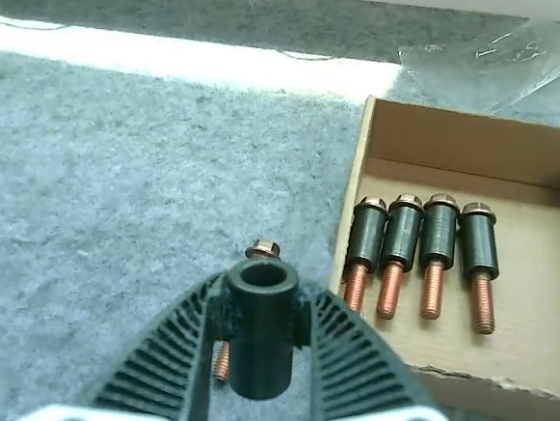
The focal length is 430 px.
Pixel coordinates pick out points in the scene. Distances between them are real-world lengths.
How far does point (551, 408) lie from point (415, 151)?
163 mm

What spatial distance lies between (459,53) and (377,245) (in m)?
0.23

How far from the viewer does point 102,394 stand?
0.08 metres

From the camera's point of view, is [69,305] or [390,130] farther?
[390,130]

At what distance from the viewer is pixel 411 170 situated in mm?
289

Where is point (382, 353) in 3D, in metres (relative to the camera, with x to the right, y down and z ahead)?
(0.022, 0.030, 0.093)

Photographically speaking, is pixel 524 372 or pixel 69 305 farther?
pixel 69 305

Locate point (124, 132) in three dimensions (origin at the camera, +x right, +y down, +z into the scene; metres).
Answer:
(-0.110, -0.055, 0.311)

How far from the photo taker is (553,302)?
0.23 metres

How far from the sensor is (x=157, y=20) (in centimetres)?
40.1

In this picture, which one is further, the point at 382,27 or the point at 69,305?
the point at 382,27

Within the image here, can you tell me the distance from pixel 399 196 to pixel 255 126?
0.12m

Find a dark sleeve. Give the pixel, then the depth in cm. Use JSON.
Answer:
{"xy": [260, 342], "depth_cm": 11.5}

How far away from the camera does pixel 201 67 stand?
360 mm

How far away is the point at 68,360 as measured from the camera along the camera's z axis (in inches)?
8.51

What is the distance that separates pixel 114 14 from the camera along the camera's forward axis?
0.41 m

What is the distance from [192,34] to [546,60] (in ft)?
0.96

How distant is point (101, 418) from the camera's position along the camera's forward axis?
0.07 metres
